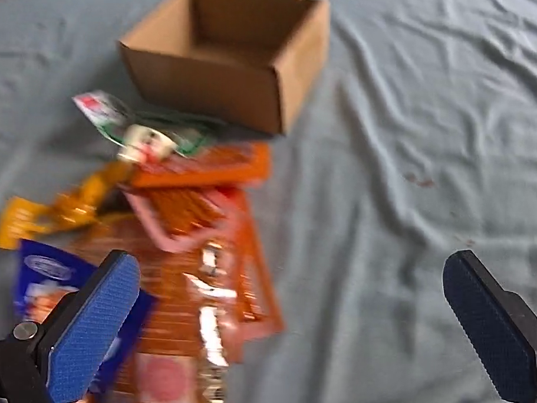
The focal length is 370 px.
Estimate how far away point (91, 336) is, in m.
0.073
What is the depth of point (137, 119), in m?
0.356
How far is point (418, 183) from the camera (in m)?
0.304
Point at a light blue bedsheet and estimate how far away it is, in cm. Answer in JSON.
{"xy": [484, 108], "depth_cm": 34.8}
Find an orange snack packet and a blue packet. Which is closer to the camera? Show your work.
Orange snack packet: at (238, 161), depth ~ 30.3 cm
Blue packet: at (51, 271), depth ~ 22.0 cm
Depths: 22.0 < 30.3
Closer to the camera: blue packet
